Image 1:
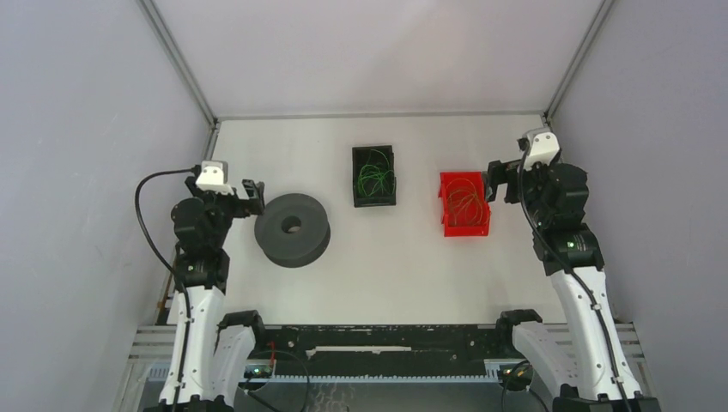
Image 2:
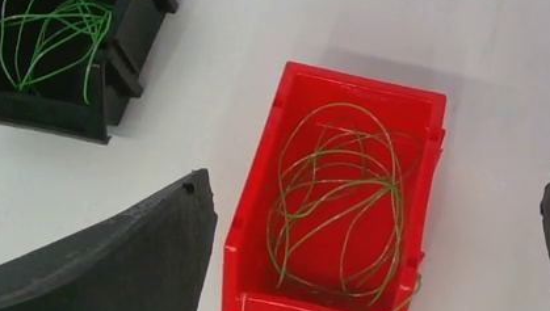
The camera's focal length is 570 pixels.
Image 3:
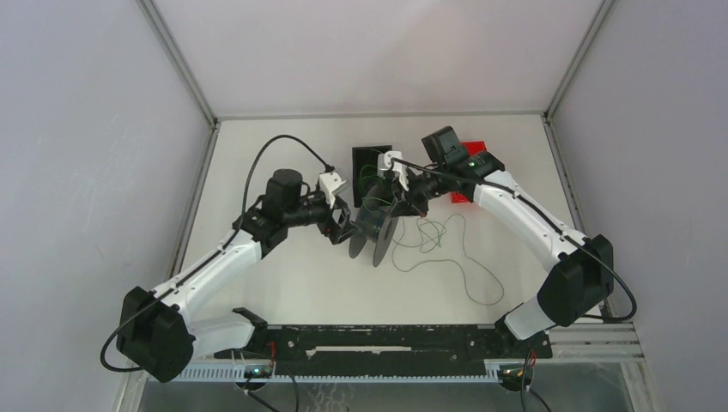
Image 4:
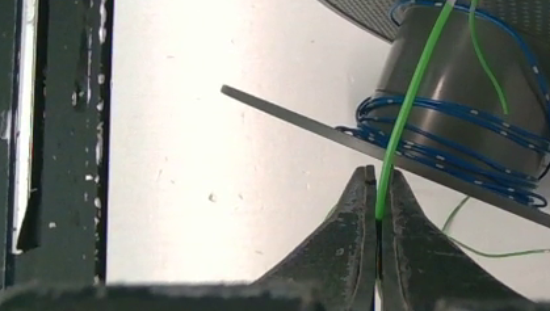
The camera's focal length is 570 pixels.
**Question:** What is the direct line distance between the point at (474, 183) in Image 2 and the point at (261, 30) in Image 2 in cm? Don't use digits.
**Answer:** twenty-three centimetres

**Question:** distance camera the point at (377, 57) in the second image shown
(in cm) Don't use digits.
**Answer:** forty-nine centimetres

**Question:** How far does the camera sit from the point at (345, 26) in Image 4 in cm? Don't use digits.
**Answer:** thirty-five centimetres

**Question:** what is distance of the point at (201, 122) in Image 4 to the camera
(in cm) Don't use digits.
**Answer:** thirty-eight centimetres

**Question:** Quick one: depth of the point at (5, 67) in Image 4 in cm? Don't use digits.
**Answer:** forty-one centimetres

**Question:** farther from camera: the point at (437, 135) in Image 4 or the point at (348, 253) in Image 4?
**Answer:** the point at (437, 135) in Image 4

